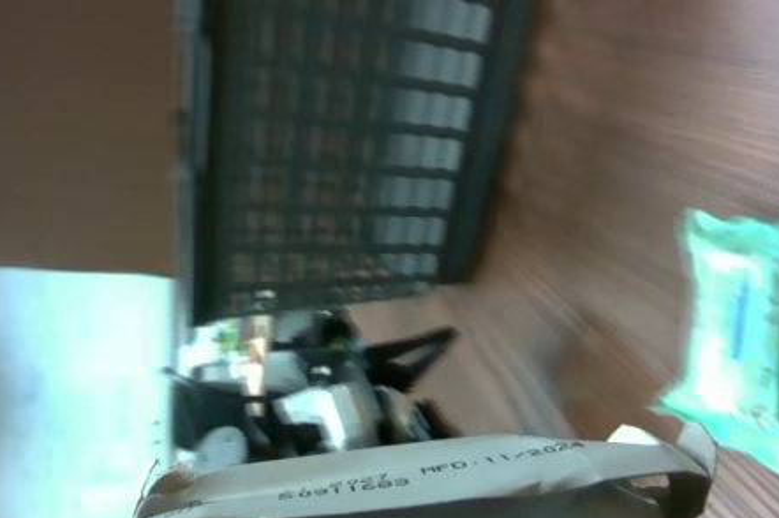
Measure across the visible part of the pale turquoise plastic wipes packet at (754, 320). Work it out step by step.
True size ≈ 11.4 cm
Edges: (737, 450), (768, 223)
Size in pixels = √((768 - 737)² + (450 - 223)²) = 229 px
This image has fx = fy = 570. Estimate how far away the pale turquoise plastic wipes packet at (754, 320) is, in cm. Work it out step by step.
Depth = focal length × true size / size in pixels = 570 × 11.4 / 229 = 28.4 cm
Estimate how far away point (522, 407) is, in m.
0.496
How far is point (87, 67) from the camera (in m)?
0.745
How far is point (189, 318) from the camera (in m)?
0.473
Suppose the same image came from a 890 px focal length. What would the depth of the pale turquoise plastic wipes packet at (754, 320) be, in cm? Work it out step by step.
Depth = focal length × true size / size in pixels = 890 × 11.4 / 229 = 44.3 cm
